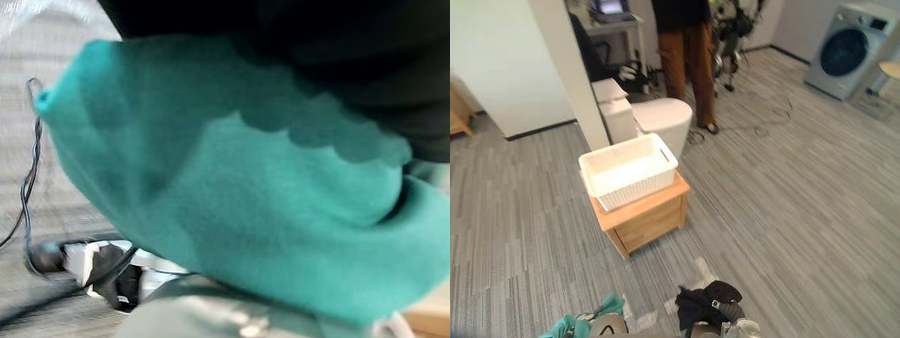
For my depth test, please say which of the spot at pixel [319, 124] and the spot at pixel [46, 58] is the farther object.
the spot at pixel [46, 58]
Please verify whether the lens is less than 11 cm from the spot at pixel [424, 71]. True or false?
true
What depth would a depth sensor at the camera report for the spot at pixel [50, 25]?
approx. 75.4 cm
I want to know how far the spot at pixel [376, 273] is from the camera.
approx. 7.9 cm
